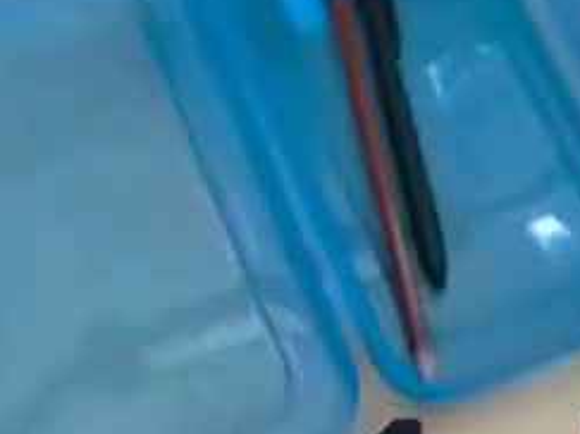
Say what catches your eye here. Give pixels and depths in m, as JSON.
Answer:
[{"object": "black pen", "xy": [397, 120], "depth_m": 0.272}]

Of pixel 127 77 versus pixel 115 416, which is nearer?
pixel 115 416

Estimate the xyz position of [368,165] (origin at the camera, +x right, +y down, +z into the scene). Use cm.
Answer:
(2.8, -1.7, 26.9)

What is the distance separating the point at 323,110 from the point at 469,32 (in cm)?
6.5

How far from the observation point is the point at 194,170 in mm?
273

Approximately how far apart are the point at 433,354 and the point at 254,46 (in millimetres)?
126

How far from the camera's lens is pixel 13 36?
0.955 ft

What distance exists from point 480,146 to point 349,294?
2.99 inches

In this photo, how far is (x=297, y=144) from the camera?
10.66 inches

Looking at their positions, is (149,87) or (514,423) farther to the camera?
(149,87)

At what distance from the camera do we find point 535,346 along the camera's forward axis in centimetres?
24.7

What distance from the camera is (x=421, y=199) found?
0.260 meters

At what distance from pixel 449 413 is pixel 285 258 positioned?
0.245 ft

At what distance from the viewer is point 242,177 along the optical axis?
271 mm

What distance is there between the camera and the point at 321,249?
0.835 feet

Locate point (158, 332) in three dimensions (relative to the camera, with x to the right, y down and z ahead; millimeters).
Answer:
(-40, 37, 252)

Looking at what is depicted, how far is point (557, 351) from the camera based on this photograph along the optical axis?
246mm
